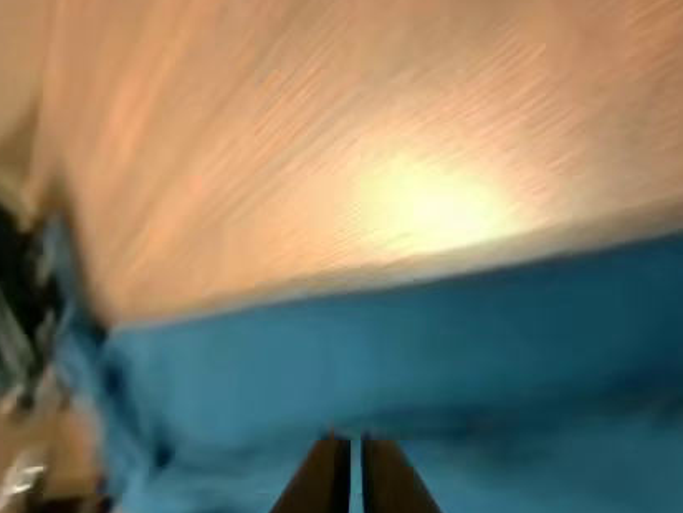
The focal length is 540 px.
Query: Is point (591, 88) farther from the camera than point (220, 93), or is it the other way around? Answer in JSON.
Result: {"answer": "point (220, 93)"}
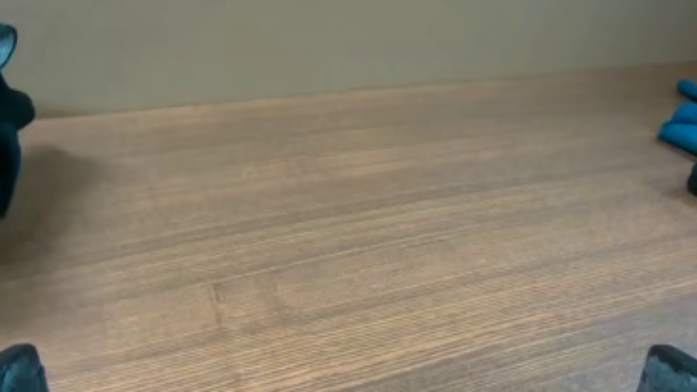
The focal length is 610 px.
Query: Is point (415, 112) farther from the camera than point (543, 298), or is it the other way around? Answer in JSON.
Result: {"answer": "point (415, 112)"}
